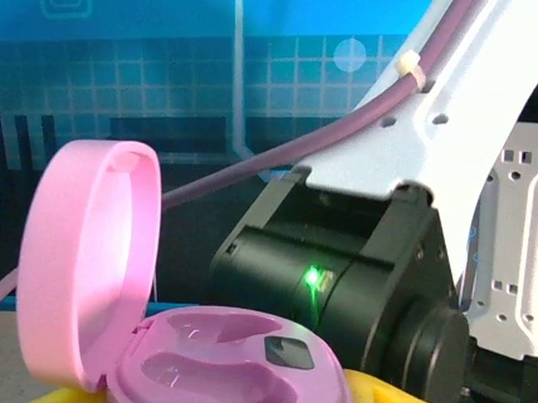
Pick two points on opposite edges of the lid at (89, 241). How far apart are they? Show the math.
Actual size ≈ 3.6 cm
Endpoints: (69, 386), (104, 141)
Size in pixels = √((104 - 69)² + (386 - 141)²) = 247 px
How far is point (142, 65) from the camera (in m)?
0.700
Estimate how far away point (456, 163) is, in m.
0.170
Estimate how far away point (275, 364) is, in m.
0.078
